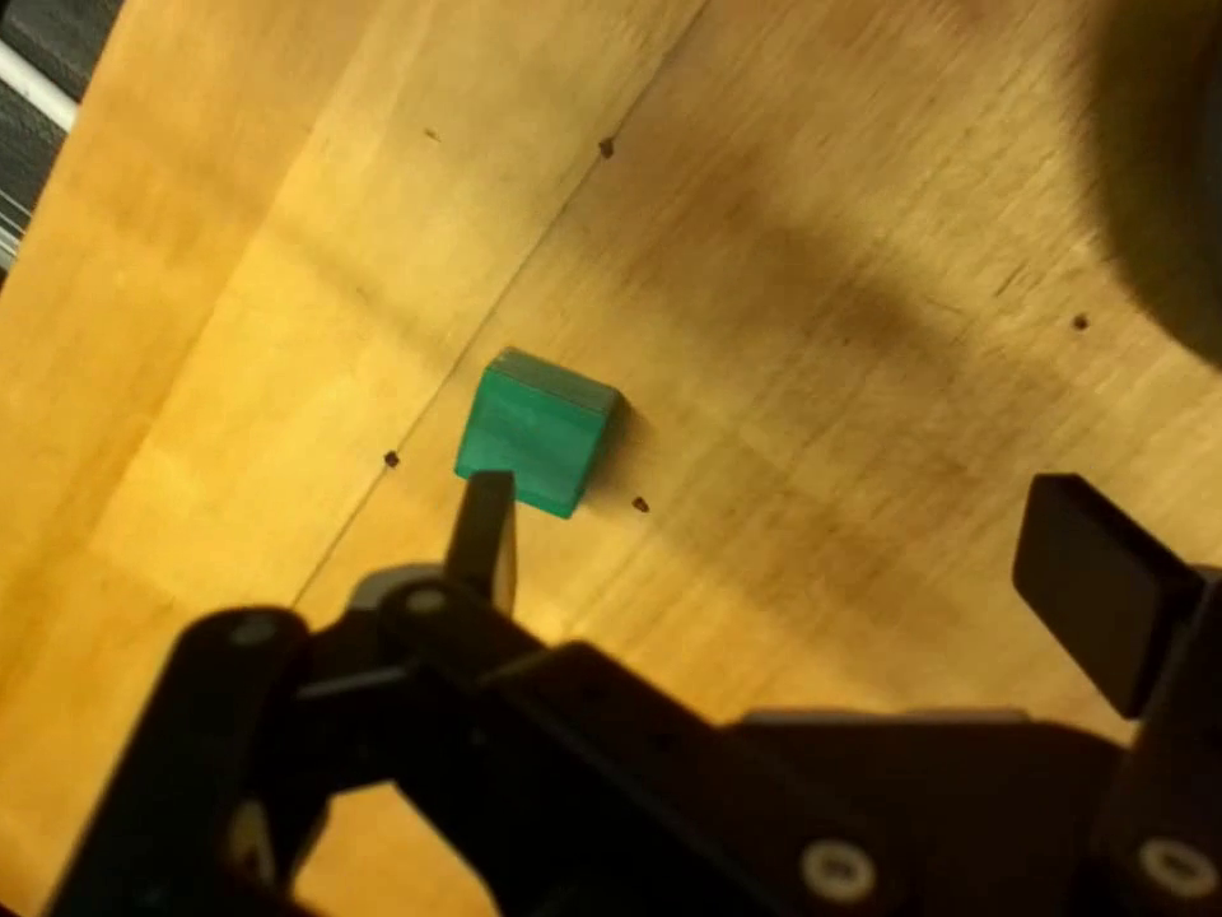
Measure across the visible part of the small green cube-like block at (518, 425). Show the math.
Actual size ≈ 4.2 cm
Opposite edges: (471, 407), (603, 459)
Apparent size = √((603 - 471)² + (459 - 407)²) = 142 px
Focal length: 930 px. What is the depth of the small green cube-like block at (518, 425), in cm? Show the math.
Distance from the camera = focal length × actual size / apparent size = 930 × 4.2 / 142 = 27.5 cm
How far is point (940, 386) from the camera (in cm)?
27.7
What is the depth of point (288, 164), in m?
0.295
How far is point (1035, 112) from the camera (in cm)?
25.3
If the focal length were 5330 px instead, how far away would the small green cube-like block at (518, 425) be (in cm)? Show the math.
Distance from the camera = focal length × actual size / apparent size = 5330 × 4.2 / 142 = 157.6 cm
